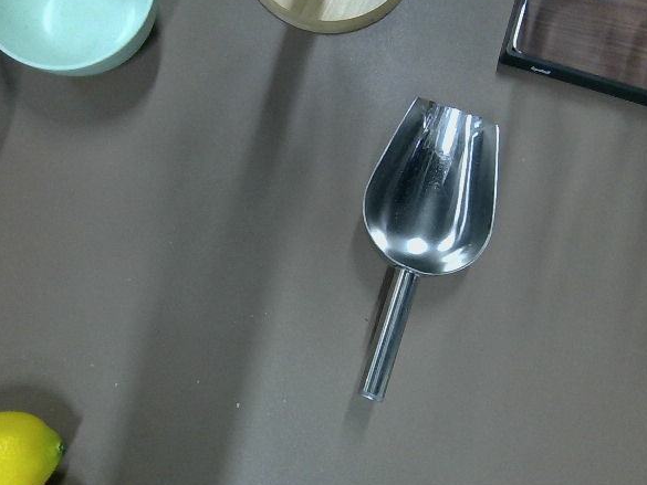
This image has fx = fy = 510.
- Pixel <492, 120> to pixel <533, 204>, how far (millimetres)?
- About 76 mm
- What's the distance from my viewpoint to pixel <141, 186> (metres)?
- About 0.411 m
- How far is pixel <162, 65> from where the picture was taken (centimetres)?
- About 41.9 cm
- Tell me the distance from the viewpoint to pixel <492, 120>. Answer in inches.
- About 16.6 in
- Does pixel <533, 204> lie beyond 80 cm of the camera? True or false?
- False
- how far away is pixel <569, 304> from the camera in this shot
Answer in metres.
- About 0.410 m
